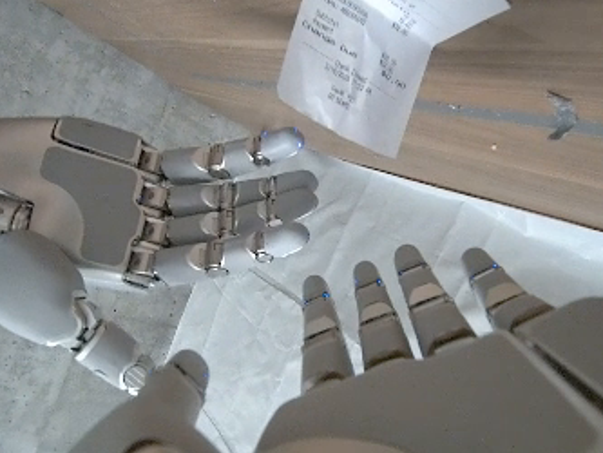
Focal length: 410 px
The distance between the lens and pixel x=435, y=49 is 0.214m.
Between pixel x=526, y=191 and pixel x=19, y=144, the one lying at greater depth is pixel x=526, y=191.
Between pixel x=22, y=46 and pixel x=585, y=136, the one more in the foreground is pixel x=585, y=136.
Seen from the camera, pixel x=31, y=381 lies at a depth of 0.757m.
